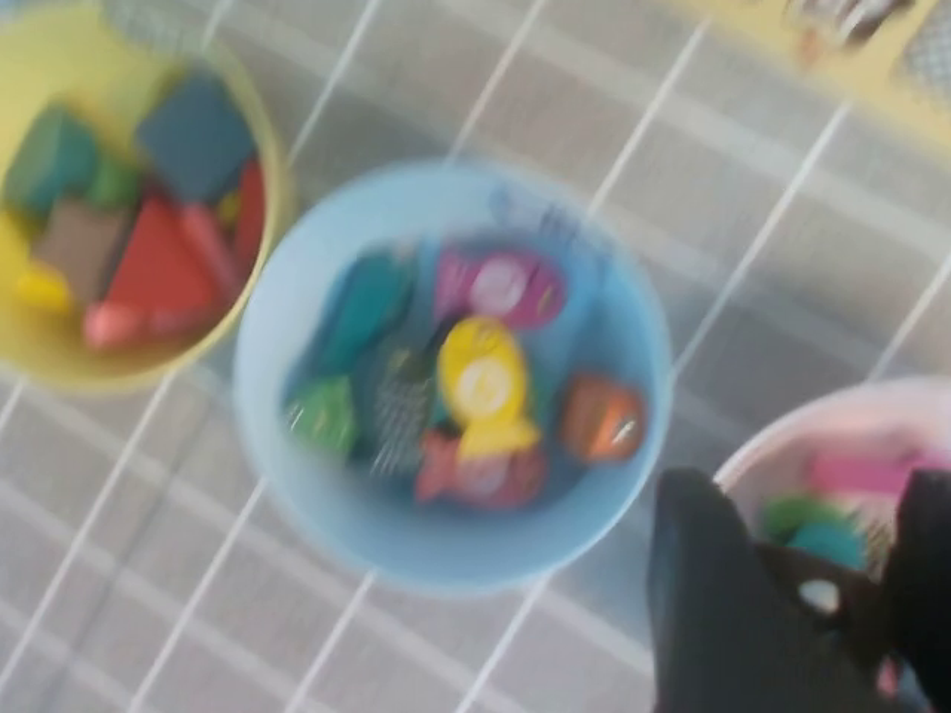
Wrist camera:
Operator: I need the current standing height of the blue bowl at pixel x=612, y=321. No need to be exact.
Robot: 2in
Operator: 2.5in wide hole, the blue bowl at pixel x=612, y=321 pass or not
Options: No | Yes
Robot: No
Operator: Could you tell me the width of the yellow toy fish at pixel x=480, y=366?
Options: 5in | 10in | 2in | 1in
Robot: 1in
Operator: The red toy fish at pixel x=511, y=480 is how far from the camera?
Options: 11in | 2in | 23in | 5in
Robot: 11in
